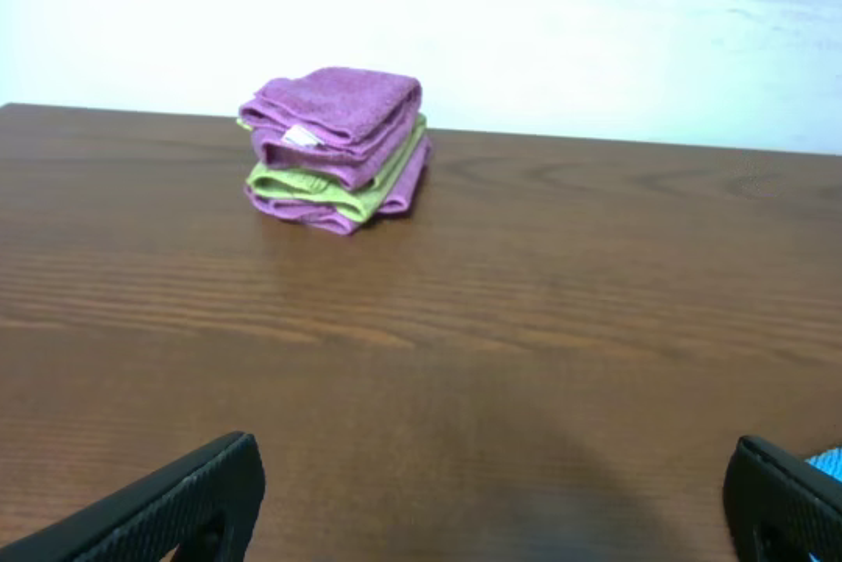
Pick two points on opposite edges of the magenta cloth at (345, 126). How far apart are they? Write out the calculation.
Real span ≈ 12.8 cm
Edge pixels: (241, 109), (405, 137)
Span in pixels = sqrt((405 - 241)^2 + (137 - 109)^2) = 166 px
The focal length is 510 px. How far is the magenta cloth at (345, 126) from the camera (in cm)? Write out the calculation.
Depth = focal length * real span / span in pixels = 510 * 12.8 / 166 = 39.3 cm
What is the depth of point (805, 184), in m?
0.541
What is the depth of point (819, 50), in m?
0.553
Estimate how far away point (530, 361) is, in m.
0.321
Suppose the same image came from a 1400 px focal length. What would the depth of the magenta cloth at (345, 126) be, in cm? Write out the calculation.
Depth = focal length * real span / span in pixels = 1400 * 12.8 / 166 = 108.0 cm
